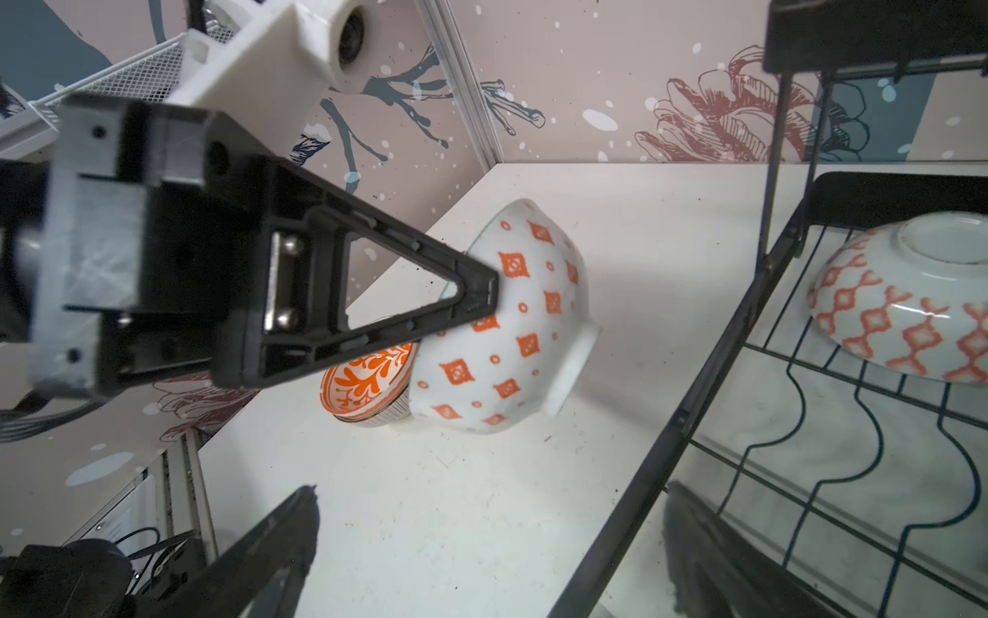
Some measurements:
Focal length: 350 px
Distance of the orange-inside bowl near (368, 385) from the lens? [mm] Tell me briefly. Roughly 398 millimeters from the viewpoint.
Distance of the held bowl near (513, 331) from the lens? [mm] Tell me briefly. Roughly 131 millimeters from the viewpoint.
Which way should I jog the tool to line it up with the orange-inside bowl near (368, 385), left or right? Tell me briefly. Left, as far as I can tell.
